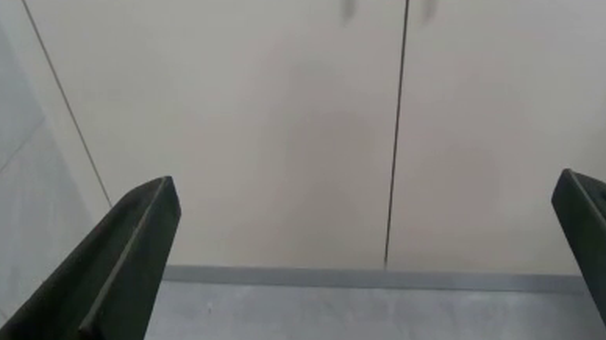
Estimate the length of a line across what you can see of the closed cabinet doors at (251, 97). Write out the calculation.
Physical size: about 38.3 cm
Opposite edges: (66, 97), (395, 97)
Size in pixels = 395 - 66 = 329 px
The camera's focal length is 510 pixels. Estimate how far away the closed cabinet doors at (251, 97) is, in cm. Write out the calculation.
Distance = focal length * physical size / size in pixels = 510 * 38.3 / 329 = 59.4 cm
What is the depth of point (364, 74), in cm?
55.7
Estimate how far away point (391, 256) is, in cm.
77.0
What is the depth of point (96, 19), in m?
0.524
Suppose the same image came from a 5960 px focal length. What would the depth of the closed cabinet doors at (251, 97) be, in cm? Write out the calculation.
Distance = focal length * physical size / size in pixels = 5960 * 38.3 / 329 = 693.8 cm
